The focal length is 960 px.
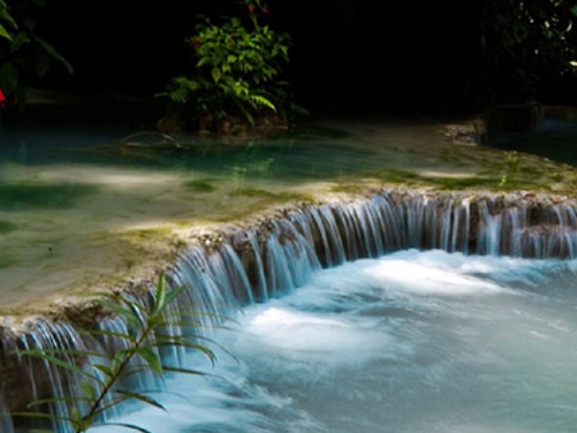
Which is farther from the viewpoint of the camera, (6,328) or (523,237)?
(523,237)

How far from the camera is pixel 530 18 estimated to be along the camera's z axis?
16727mm

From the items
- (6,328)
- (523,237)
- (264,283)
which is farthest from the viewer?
(523,237)

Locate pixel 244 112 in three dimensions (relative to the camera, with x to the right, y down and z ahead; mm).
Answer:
(-447, -1054, 9878)

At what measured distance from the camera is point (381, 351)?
4968 mm

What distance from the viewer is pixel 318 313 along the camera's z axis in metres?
5.60

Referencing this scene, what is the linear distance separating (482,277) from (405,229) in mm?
765

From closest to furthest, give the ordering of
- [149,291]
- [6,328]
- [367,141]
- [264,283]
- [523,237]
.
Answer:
1. [6,328]
2. [149,291]
3. [264,283]
4. [523,237]
5. [367,141]

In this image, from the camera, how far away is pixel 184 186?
22.4 ft

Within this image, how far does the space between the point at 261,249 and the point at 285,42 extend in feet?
19.2

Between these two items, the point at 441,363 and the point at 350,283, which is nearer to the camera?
the point at 441,363

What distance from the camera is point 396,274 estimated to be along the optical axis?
6.53 meters

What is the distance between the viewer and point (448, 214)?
7.11 meters

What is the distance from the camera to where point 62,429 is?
3763 mm

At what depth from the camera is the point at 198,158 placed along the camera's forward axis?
26.7 ft

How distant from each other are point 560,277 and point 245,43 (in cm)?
460

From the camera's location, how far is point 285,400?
4.32 m

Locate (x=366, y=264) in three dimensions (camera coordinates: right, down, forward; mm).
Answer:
(550, 337, 6699)

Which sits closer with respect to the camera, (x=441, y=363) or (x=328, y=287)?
(x=441, y=363)

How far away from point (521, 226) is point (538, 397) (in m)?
2.85

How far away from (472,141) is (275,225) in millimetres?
5285

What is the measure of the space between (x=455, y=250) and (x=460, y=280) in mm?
637

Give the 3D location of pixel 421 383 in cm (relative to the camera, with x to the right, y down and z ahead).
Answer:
(64, 81, 454)
